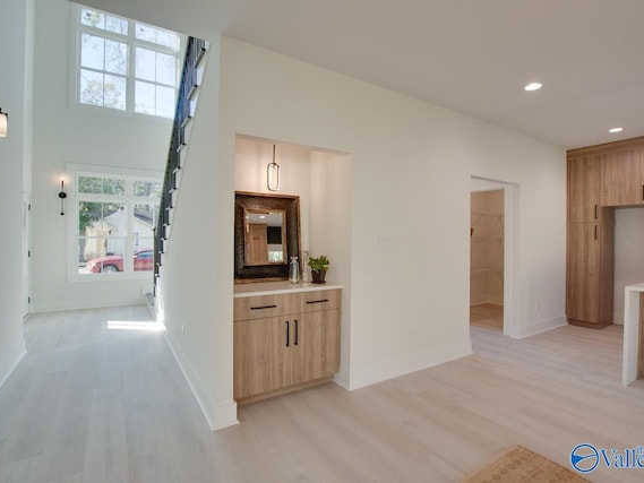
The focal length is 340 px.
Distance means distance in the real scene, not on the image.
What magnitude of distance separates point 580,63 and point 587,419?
9.04ft

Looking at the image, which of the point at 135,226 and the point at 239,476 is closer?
the point at 239,476

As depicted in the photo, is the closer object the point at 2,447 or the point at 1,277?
the point at 2,447

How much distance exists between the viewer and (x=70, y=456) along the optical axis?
6.66 feet

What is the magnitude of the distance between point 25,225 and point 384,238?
5.83 m

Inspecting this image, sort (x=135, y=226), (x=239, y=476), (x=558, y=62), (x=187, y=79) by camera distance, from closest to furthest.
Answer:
(x=239, y=476) < (x=558, y=62) < (x=187, y=79) < (x=135, y=226)

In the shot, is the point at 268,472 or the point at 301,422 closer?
the point at 268,472

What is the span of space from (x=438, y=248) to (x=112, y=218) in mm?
6116

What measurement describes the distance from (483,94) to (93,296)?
695cm

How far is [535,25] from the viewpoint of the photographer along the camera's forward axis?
2252 millimetres

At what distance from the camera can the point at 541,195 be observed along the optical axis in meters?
4.99

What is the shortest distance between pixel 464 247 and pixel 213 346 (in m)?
2.92

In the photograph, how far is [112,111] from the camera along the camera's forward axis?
6.43 m

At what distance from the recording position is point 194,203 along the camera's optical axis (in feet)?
9.99

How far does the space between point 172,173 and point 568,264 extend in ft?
19.4

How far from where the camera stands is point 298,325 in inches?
113

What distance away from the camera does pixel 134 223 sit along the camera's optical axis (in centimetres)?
683

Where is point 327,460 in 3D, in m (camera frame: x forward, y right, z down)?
(2.04, 0.03, 1.31)

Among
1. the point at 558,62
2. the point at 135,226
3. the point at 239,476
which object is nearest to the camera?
the point at 239,476

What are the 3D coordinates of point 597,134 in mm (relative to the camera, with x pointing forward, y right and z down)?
(4588, 3649, -1427)

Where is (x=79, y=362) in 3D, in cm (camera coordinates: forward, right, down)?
(354, -253, 127)

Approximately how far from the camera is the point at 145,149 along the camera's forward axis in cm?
670

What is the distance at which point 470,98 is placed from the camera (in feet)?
11.3
